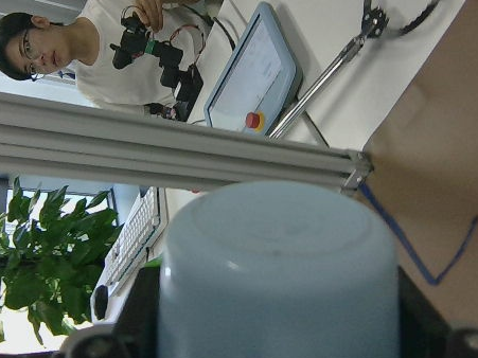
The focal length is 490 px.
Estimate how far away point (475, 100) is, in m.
0.468
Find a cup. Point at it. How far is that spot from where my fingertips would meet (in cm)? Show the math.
Where the fingertips would meet: pixel (268, 287), depth ≈ 16.0 cm
Cup: pixel (278, 280), depth ≈ 10.0 cm
Ahead = object depth - fingertip depth = 10.0 - 16.0 = -6.0 cm
Right of the fingertips ≈ -0.2 cm
Down from the fingertips ≈ -2.3 cm
Distance = √(ahead² + right² + down²) = √((-6.0)² + (-0.2)² + (-2.3)²) = 6.4 cm
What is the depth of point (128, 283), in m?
1.190
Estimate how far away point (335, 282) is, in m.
0.101
